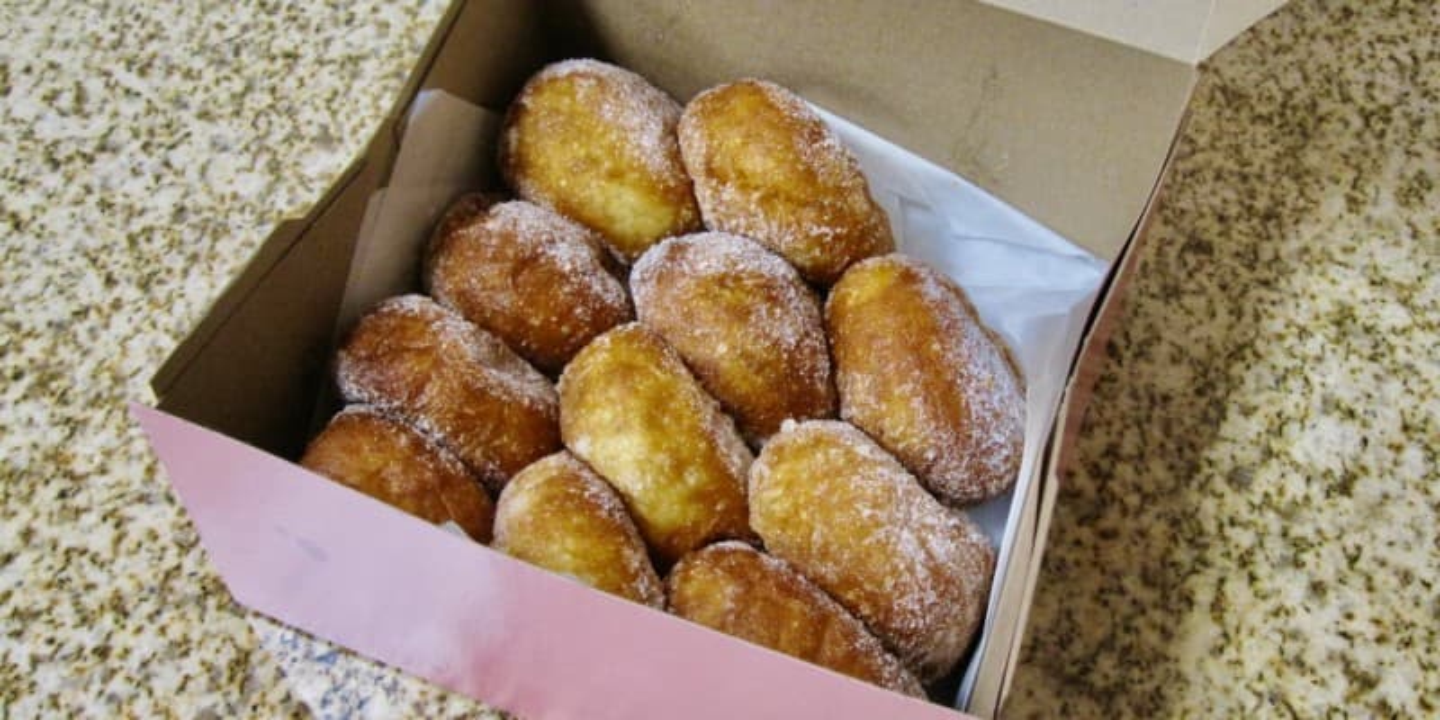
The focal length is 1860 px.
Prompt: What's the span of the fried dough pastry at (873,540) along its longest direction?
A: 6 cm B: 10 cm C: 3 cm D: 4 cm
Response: B

